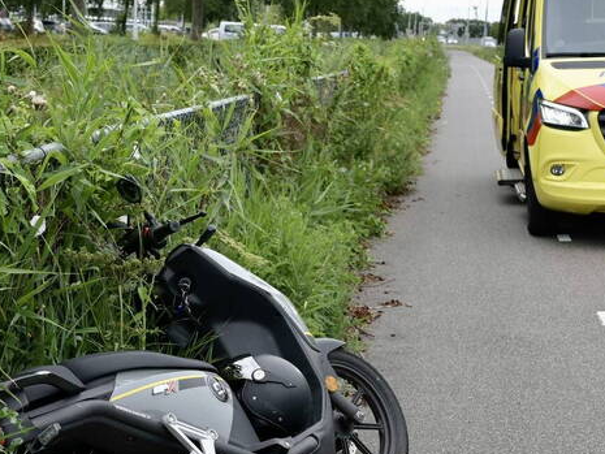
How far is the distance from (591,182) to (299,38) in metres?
2.67

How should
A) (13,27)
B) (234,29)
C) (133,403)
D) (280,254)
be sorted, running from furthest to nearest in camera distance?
1. (234,29)
2. (280,254)
3. (13,27)
4. (133,403)

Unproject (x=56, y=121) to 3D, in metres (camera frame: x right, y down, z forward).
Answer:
(-0.86, -0.37, 4.66)

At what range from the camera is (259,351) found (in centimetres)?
460

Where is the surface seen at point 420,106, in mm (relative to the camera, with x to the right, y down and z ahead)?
(2449, -2500, 27544)

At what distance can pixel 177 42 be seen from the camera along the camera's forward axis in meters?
8.68

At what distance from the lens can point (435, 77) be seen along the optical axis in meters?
47.5

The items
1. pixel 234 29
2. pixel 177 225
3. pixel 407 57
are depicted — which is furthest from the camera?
pixel 407 57

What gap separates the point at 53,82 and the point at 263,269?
1.86m

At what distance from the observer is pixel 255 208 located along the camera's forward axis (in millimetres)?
7967

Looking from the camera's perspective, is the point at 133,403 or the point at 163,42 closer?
the point at 133,403

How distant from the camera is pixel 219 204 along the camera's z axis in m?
6.78

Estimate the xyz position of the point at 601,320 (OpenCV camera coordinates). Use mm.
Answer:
(1819, 570, 8057)

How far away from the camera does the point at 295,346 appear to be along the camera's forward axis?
4567mm

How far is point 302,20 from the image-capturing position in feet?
38.6

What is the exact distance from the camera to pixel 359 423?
5.00 metres

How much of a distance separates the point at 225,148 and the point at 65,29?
135 centimetres

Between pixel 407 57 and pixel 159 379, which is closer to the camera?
pixel 159 379

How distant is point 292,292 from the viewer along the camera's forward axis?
7164 mm

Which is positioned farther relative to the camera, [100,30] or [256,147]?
[256,147]

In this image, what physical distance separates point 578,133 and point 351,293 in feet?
9.36

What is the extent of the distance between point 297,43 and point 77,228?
6420 mm

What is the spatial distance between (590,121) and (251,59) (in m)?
2.73
